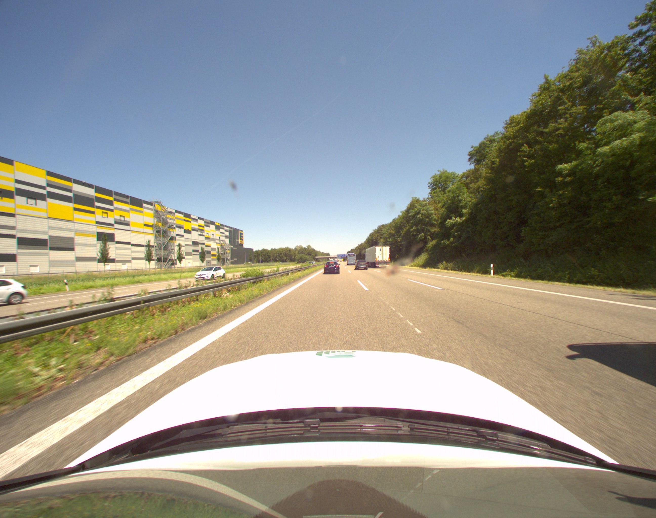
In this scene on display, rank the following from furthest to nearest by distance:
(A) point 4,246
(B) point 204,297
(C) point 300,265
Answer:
(A) point 4,246
(C) point 300,265
(B) point 204,297

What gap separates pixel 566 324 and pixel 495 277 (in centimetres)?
1521

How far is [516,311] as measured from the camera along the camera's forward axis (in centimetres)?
691

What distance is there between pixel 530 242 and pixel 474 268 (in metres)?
5.86

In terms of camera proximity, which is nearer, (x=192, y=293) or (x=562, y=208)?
(x=192, y=293)

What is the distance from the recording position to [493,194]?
2691 cm

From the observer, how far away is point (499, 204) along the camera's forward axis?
25.3 m

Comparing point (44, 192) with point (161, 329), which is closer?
point (161, 329)

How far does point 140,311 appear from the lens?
628 centimetres

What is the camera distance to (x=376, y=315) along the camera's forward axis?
678 centimetres

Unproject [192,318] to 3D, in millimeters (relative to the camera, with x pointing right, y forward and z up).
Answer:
(-3584, 6295, -1548)

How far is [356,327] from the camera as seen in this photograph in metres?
5.57

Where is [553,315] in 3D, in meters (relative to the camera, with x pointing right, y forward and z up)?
(5.74, 6.38, -1.48)

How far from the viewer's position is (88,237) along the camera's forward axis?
76.5 meters

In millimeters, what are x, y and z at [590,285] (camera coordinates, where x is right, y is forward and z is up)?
(12873, 12263, -1398)

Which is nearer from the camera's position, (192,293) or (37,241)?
(192,293)

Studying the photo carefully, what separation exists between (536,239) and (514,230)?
4593 millimetres

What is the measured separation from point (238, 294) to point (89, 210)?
99242 mm

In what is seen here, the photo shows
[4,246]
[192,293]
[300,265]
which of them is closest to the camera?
[192,293]

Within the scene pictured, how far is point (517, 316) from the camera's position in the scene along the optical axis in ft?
20.6

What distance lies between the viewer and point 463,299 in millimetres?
9095

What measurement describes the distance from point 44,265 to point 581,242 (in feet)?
344

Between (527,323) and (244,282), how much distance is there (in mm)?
11811
